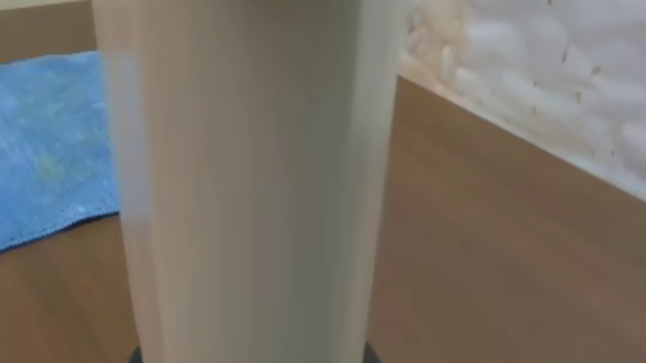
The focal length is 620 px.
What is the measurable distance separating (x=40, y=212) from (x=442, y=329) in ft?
0.868

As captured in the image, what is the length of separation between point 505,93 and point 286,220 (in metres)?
0.554

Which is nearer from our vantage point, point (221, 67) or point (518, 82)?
point (221, 67)

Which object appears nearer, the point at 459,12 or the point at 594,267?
the point at 594,267

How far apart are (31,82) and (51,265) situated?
0.275 meters

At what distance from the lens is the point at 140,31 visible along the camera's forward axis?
0.048m

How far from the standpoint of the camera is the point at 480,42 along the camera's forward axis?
1.914 ft

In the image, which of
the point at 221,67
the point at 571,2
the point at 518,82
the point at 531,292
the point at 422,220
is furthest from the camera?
the point at 518,82

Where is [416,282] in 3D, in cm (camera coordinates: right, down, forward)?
(5.6, 6.1, 38.8)

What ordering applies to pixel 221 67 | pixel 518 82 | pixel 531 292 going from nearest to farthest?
pixel 221 67
pixel 531 292
pixel 518 82

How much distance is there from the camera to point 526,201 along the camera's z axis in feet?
1.574

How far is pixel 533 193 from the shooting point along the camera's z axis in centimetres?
49.1

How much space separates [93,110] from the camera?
527 mm

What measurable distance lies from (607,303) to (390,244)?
131 mm

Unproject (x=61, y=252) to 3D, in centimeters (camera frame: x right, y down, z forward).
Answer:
(-16.3, 4.4, 37.0)

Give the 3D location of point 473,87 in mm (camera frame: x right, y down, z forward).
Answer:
(140, -89, 603)

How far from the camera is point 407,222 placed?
0.442 m

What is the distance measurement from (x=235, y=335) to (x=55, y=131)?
0.485m

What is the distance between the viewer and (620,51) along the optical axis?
19.22 inches

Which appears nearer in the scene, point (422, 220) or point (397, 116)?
point (422, 220)

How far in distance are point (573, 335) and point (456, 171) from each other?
6.82 inches

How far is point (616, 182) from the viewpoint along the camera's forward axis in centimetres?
51.5

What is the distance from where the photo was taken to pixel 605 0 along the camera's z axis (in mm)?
488
